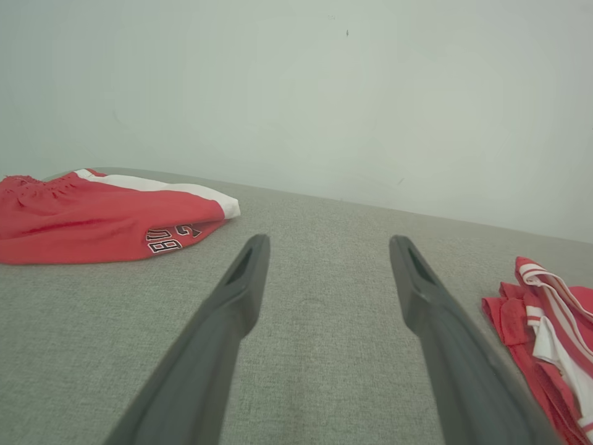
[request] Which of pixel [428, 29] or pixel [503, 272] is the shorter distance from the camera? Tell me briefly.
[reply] In the depth comparison of pixel [428, 29] and pixel [503, 272], the closer one is pixel [503, 272].
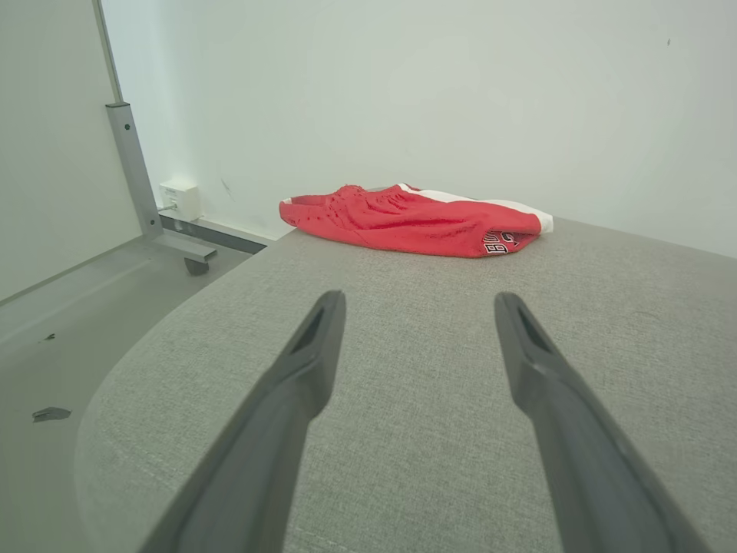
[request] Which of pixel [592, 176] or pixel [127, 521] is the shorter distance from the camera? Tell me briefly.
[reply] In the depth comparison of pixel [592, 176] and pixel [127, 521], the closer one is pixel [127, 521].
